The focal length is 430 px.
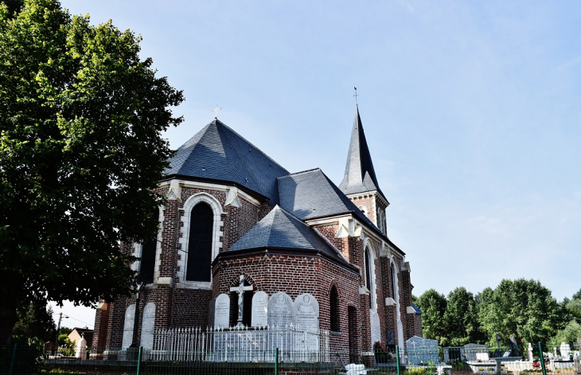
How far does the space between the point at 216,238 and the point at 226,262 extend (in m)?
2.98

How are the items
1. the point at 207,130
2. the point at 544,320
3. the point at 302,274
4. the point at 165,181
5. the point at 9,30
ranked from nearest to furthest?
the point at 9,30, the point at 302,274, the point at 165,181, the point at 207,130, the point at 544,320

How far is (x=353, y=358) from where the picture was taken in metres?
17.7

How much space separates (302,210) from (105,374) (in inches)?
481

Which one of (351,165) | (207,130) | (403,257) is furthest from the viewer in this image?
(351,165)

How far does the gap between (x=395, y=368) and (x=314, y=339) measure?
274 cm

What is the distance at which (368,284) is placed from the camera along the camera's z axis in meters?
22.3

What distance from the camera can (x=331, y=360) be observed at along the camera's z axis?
14.7 m

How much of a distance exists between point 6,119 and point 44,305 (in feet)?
19.0

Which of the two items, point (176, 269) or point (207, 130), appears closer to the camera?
point (176, 269)

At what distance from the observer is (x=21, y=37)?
12.1 meters

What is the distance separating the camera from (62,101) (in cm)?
1188

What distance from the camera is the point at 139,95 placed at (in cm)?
1419

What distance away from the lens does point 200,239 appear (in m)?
18.7

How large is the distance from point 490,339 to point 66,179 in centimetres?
5534

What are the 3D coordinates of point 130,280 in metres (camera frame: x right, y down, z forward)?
(-5.28, 3.06, 14.22)

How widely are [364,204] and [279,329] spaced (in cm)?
2085

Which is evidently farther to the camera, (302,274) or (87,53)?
(302,274)

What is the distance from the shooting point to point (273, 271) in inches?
590

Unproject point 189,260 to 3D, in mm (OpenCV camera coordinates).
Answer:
(-4285, 3092, 18250)

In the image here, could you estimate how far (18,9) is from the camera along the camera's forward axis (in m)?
15.7

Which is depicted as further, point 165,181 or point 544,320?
point 544,320

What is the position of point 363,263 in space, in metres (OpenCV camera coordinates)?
(3.47, 3.64, 20.59)
